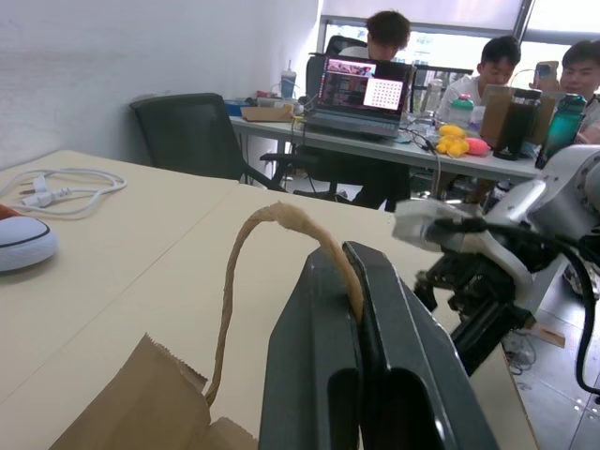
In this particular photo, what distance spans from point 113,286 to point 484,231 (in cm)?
37.6

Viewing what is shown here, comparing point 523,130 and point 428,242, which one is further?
point 523,130

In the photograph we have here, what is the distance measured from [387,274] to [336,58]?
1239 mm

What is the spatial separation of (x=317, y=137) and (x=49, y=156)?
0.707m

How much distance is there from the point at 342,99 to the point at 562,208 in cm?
103.9

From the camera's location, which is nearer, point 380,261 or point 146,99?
point 380,261

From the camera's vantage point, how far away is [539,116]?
1098 millimetres

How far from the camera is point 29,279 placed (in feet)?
1.320

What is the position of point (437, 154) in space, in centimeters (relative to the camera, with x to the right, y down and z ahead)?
(39.8, -20.8, 107.2)

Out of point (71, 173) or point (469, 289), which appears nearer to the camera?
point (469, 289)

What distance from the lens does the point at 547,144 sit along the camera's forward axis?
1.017 meters

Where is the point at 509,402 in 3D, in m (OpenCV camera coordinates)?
(0.184, 0.156, 0.320)

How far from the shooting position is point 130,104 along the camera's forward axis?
97.7 centimetres

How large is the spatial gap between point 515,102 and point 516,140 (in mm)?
111

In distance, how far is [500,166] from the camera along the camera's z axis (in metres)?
1.042

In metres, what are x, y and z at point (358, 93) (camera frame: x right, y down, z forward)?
(0.189, -0.431, 1.199)

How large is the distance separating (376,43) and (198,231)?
3.414ft

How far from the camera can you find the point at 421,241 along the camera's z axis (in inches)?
10.44

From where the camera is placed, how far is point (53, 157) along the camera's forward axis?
2.445 feet

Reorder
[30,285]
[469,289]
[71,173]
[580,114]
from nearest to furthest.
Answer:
[469,289]
[30,285]
[71,173]
[580,114]

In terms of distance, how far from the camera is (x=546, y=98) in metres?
1.070

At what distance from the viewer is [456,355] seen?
0.061m

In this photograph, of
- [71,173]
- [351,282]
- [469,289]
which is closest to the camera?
[351,282]
